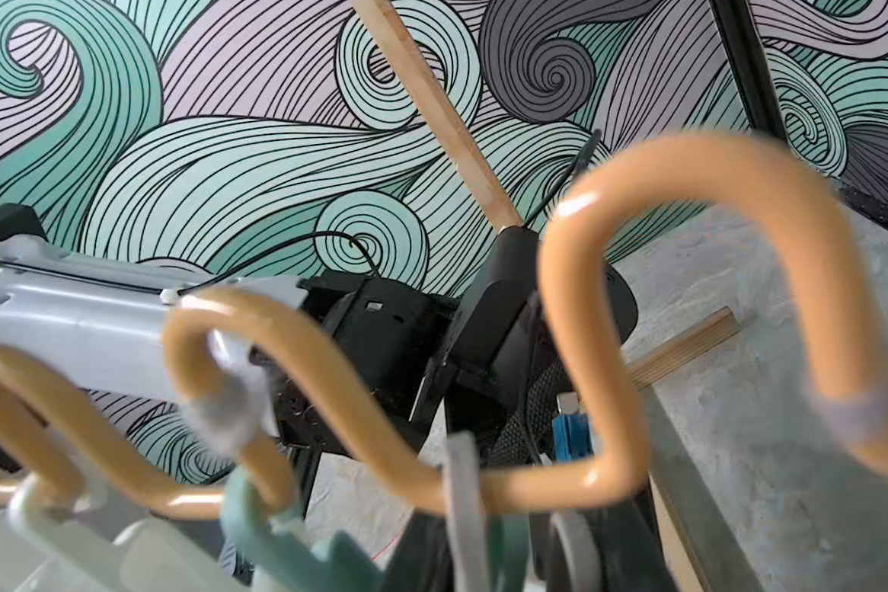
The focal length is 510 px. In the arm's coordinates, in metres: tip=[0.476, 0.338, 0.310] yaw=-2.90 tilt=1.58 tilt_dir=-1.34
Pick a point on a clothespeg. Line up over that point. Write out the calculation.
Clothespeg: at (469, 544)
Going straight down, the gripper lands at: (519, 527)
Gap right in the picture ≈ 0.004 m
Gap up in the picture ≈ -0.017 m
Picture right, in the arm's axes = (cos(yaw), sin(yaw)) = (cos(-2.90), sin(-2.90)) = (-0.971, -0.239)
Picture up, in the arm's axes = (-sin(yaw), cos(yaw)) = (0.239, -0.971)
Move = gap right × picture right + gap up × picture up = 0.004 × (-0.971, -0.239) + (-0.017) × (0.239, -0.971) = (-0.008, 0.016) m
New position = tip + move = (0.476, 0.338) + (-0.008, 0.016) = (0.468, 0.354) m
Distance to move = √((-0.008)² + 0.016²) = 0.018 m
Lined up before moving (within 0.02 m)? 0.018 < 0.02, so yes
